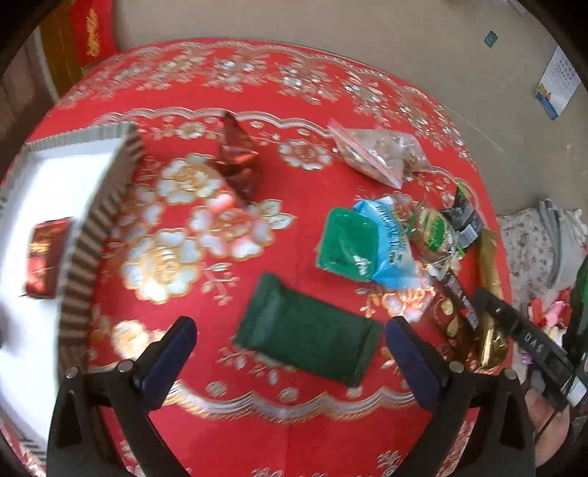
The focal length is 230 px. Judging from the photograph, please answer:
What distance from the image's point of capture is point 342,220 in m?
0.163

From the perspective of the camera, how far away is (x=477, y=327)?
16.4cm

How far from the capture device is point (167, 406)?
109 millimetres

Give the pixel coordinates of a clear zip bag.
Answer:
(382, 154)

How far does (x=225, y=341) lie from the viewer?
13.5 centimetres

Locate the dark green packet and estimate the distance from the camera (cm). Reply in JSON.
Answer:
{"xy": [309, 330], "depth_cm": 14.0}

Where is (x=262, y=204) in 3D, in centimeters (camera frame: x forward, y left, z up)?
(17.5, 2.2, 3.8)

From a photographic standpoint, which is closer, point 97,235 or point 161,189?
point 97,235

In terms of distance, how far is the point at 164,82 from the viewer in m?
0.213

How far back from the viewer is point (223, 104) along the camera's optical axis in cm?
21.0

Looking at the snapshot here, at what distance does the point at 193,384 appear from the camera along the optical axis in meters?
0.120

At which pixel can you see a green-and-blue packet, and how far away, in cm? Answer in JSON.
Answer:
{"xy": [364, 246], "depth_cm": 15.9}

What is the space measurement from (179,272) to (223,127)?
112mm

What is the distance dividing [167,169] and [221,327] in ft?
0.461

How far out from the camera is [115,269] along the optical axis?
0.132m

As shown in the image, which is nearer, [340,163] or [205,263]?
[205,263]

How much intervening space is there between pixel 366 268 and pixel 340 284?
23mm

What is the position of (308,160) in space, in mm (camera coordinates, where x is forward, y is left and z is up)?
(200, -17, 87)

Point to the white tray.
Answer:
(55, 176)

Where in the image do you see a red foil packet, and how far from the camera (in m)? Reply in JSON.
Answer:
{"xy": [235, 161], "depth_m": 0.142}

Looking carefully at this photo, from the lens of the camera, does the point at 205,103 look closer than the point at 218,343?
No

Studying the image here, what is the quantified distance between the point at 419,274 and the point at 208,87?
1.067 feet
